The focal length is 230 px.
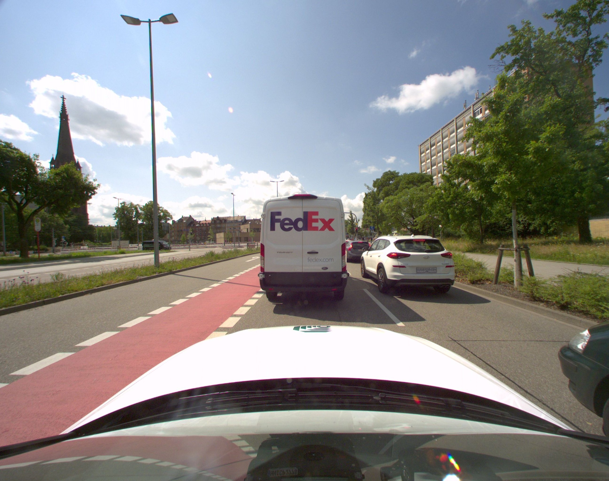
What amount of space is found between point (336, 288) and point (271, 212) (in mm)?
2226

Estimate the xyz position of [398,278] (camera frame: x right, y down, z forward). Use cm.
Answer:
(231, 100, 590)

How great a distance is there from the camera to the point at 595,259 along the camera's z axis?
9.32 meters

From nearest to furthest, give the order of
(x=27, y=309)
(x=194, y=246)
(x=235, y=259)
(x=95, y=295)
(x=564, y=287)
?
(x=564, y=287)
(x=27, y=309)
(x=95, y=295)
(x=235, y=259)
(x=194, y=246)

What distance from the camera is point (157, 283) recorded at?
8.20m

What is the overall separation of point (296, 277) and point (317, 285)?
514 mm

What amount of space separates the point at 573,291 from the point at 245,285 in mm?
7978

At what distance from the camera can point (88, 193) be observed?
25.1 meters

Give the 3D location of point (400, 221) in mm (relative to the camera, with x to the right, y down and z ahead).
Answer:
(14628, -2706, 36163)

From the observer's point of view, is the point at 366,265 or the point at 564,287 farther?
the point at 366,265

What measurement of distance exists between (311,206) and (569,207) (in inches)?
726

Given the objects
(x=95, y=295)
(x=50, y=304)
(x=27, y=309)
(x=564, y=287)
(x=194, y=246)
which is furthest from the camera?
(x=194, y=246)

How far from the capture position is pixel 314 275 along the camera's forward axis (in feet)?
16.2

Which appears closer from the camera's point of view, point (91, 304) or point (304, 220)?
point (304, 220)

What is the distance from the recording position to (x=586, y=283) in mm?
4267

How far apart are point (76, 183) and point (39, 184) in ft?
8.44

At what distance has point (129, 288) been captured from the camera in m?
7.45

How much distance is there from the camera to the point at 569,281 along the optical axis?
15.0ft

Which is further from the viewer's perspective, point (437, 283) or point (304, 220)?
point (437, 283)

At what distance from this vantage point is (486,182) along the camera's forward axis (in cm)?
645

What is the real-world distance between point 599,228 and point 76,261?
1768 inches

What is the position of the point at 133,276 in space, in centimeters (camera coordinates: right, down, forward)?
(-655, 136, 849)

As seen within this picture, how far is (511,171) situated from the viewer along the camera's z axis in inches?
244
